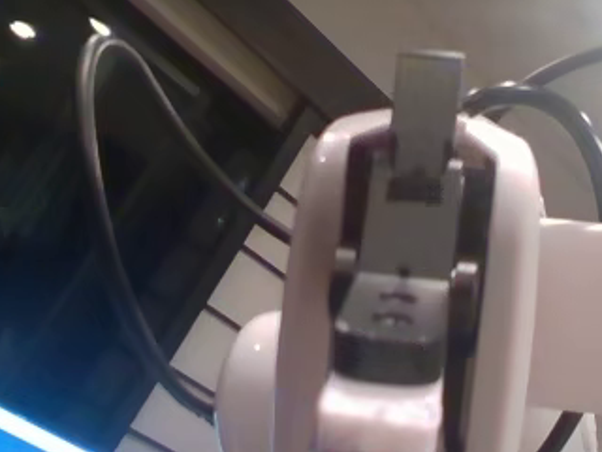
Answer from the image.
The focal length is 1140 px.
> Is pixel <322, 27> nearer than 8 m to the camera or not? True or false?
True.
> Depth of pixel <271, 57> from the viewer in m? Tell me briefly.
Pixel <271, 57> sits about 3.28 m away.
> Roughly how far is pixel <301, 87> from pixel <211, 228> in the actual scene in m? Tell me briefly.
approx 0.48 m
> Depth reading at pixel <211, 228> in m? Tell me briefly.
3.24 m from the camera.
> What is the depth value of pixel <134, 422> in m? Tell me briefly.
Maybe 3.04 m.
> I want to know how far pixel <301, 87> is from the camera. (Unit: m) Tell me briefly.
Approximately 3.33 m.
